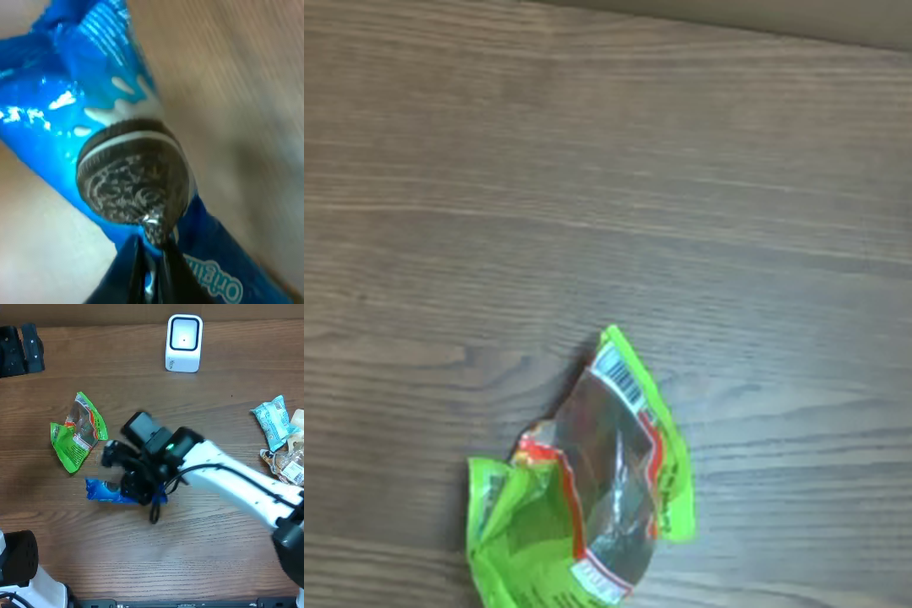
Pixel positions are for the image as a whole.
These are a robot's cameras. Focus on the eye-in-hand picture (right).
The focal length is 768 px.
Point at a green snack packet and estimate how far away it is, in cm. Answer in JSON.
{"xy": [585, 508], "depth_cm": 40.3}
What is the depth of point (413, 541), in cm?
45.3
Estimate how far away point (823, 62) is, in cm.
54.6
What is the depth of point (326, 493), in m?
0.457
